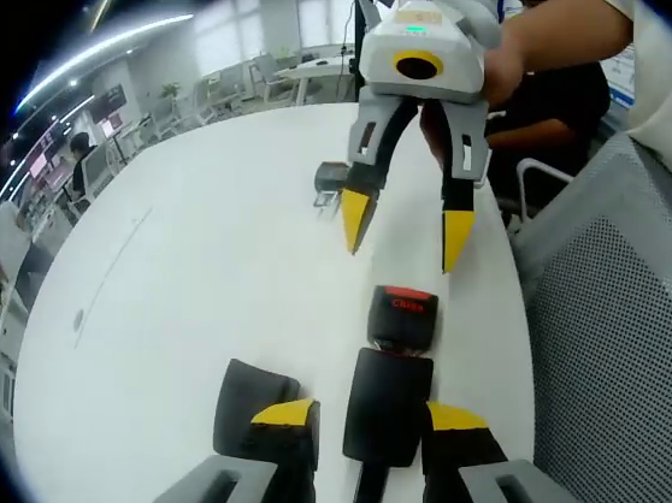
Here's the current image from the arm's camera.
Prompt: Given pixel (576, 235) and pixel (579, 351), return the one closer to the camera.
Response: Pixel (579, 351)

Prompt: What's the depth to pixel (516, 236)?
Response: 254 millimetres

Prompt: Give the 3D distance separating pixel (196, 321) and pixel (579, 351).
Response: 355 millimetres

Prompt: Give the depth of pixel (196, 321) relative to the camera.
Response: 222 millimetres

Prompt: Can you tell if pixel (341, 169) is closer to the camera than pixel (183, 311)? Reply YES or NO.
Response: NO

